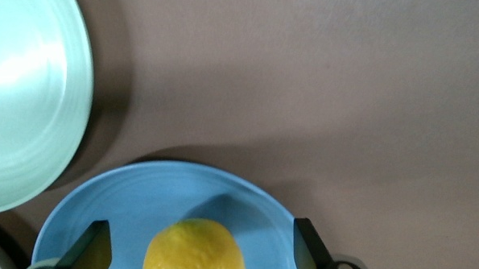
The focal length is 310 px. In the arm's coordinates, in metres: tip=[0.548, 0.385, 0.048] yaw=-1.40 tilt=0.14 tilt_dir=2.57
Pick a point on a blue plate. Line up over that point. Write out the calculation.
Blue plate: pixel (125, 197)
Spot straight below the gripper: (211, 191)
Gap right in the image ~ -0.057 m
Gap up in the image ~ -0.007 m
Image right, in the arm's axes = (cos(yaw), sin(yaw)) = (cos(-1.40), sin(-1.40)) = (0.170, -0.985)
Image up, in the arm's axes = (-sin(yaw), cos(yaw)) = (0.985, 0.170)
Move = gap right * image right + gap up * image up = -0.057 * (0.170, -0.985) + (-0.007) * (0.985, 0.170) = (-0.017, 0.055) m
New position = tip + move = (0.548, 0.385) + (-0.017, 0.055) = (0.531, 0.440) m
Distance to move = sqrt((-0.017)**2 + 0.055**2) = 0.058 m
Lined up to begin with (within 0.02 m)? 0.058 >= 0.02, so no
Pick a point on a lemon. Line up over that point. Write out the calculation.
Lemon: pixel (196, 264)
Spot straight below the gripper: (211, 191)
Gap right in the image ~ -0.004 m
Gap up in the image ~ -0.022 m
Image right, in the arm's axes = (cos(yaw), sin(yaw)) = (cos(-1.40), sin(-1.40)) = (0.170, -0.985)
Image up, in the arm's axes = (-sin(yaw), cos(yaw)) = (0.985, 0.170)
Move = gap right * image right + gap up * image up = -0.004 * (0.170, -0.985) + (-0.022) * (0.985, 0.170) = (-0.022, 0.000) m
New position = tip + move = (0.548, 0.385) + (-0.022, 0.000) = (0.526, 0.385) m
Distance to move = sqrt((-0.022)**2 + 0.000**2) = 0.022 m
Lined up to begin with (within 0.02 m)? 0.022 >= 0.02, so no
